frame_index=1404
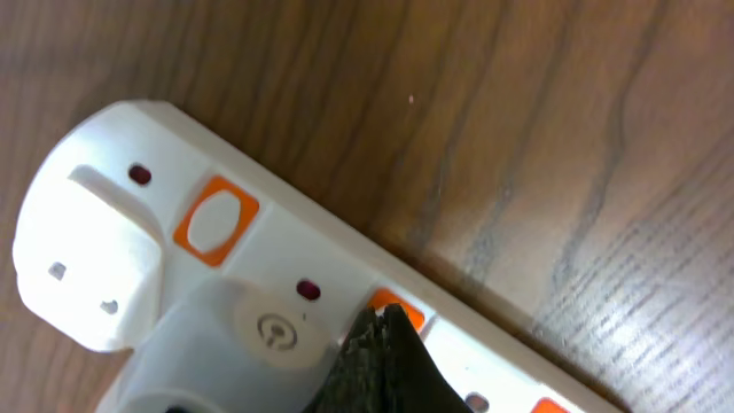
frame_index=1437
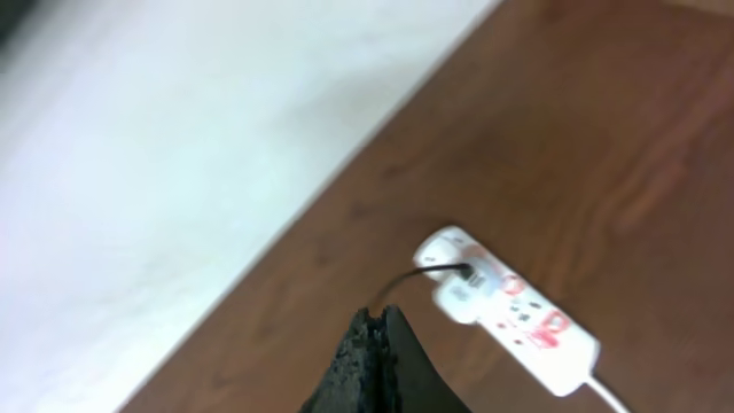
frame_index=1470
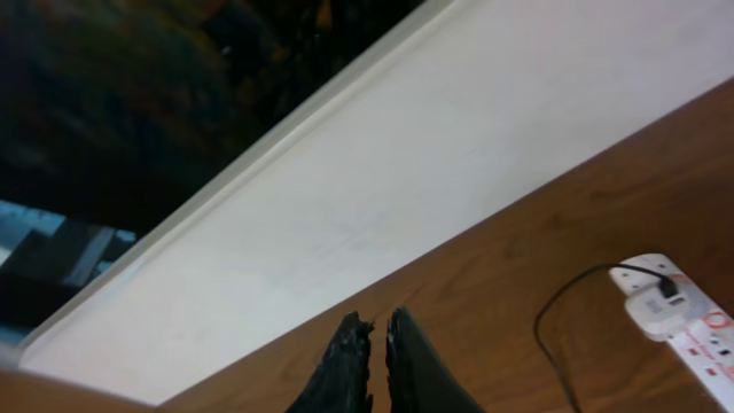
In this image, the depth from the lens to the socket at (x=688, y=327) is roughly 41.7 cm.
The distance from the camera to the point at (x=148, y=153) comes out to 152.1 cm.
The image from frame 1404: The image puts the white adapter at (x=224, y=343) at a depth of 7.8 cm.
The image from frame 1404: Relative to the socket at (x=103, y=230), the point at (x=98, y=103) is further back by 2.8 cm.
